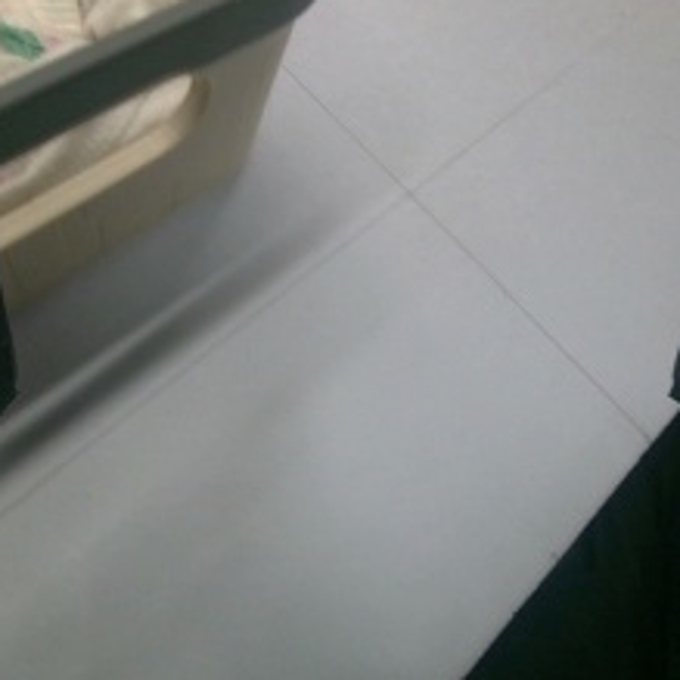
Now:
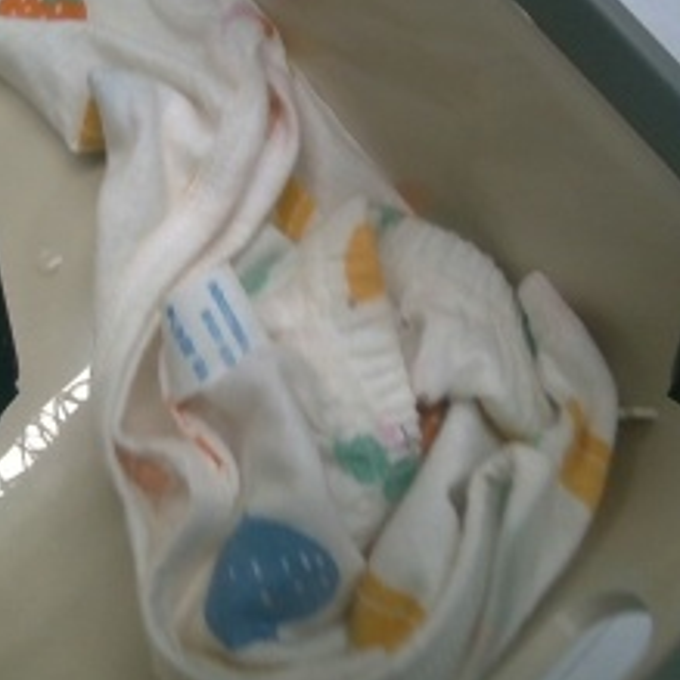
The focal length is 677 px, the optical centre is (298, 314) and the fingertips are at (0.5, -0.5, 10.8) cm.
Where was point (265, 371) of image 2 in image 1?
out of view
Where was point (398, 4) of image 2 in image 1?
out of view
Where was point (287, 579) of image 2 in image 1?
out of view
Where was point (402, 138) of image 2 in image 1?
out of view
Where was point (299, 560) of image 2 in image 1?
out of view
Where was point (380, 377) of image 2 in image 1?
[56, 12]
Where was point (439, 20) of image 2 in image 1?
out of view
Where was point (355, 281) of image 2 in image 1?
out of view
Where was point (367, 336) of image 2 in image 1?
out of view
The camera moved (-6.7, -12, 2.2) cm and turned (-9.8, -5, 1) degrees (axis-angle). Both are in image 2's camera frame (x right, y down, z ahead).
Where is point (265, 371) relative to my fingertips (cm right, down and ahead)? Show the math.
Same point in image 1: out of view, so can't triangulate
Depth by eye ≈ 12.8 cm
Right of the camera = (x - centre x) · depth / focal length = (265 - 298) · 12.8 / 677 = -0.6 cm
Down from the camera = (y - centre y) · depth / focal length = (371 - 314) · 12.8 / 677 = 1.1 cm
Offset = (right, down, depth) - fingertips = (-0.6, 1.1, 12.8) - (0.5, -0.5, 10.8) = (-1.1, 1.6, 2.0) cm
Would closing now pinch that exact spot? no
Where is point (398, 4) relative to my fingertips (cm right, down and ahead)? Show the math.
Same point in image 1: out of view, so can't triangulate
Depth by eye ≈ 14.3 cm
Right of the camera = (x - centre x) · depth / focal length = (398 - 298) · 14.3 / 677 = 2.1 cm
Down from the camera = (y - centre y) · depth / focal length = (4 - 314) · 14.3 / 677 = -6.5 cm
Offset = (right, down, depth) - fingertips = (2.1, -6.5, 14.3) - (0.5, -0.5, 10.8) = (1.6, -6.0, 3.5) cm
Would closing now pinch that exact spot? no
